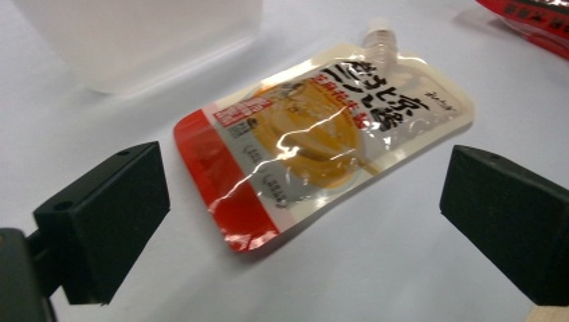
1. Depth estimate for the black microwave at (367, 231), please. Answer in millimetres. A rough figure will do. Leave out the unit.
Not in the image.
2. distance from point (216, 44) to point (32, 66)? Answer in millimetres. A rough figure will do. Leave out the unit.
132
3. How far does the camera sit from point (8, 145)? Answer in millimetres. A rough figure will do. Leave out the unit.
167
